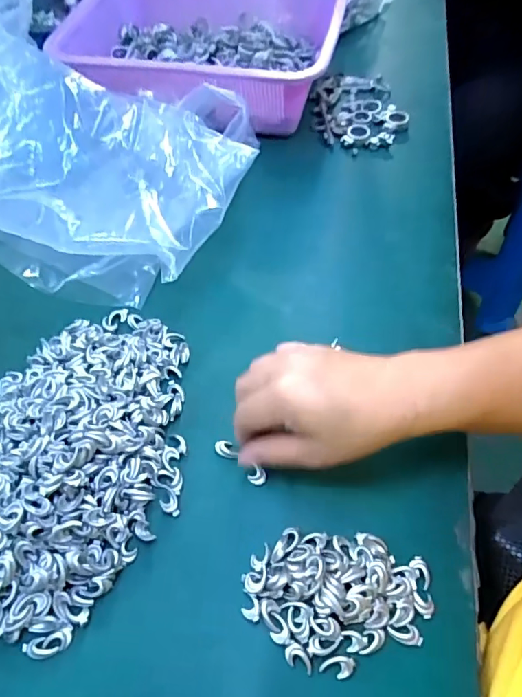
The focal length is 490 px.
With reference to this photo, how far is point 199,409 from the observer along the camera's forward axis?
381 mm

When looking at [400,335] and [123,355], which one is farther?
[400,335]

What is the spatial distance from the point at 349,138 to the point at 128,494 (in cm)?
45.6

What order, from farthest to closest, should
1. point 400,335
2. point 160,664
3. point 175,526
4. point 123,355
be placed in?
point 400,335 > point 123,355 > point 175,526 > point 160,664

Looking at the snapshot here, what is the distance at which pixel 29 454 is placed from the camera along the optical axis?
0.323 m

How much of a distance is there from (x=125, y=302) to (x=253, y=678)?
31.9 cm

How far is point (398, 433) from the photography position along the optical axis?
290 mm

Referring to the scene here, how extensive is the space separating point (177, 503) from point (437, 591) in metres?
0.179

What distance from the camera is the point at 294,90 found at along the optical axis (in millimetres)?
530

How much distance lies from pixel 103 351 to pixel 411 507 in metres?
0.263

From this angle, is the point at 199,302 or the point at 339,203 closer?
the point at 199,302

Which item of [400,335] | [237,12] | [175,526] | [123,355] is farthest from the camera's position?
[237,12]

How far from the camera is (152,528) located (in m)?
0.322

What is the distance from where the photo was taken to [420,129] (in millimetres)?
584

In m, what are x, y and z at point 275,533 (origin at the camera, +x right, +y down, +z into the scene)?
(0.009, 0.126, 0.318)

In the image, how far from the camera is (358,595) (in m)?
0.282

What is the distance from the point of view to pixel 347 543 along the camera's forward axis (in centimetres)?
31.2

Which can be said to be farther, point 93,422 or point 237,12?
point 237,12

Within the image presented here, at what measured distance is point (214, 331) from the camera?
1.416ft

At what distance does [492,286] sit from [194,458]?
1187 mm

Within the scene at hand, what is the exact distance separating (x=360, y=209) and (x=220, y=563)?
1.250 feet

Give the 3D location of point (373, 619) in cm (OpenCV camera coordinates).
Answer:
(6.8, 16.6, 28.1)

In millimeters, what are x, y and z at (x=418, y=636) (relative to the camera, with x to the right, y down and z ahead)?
(95, 174, 277)
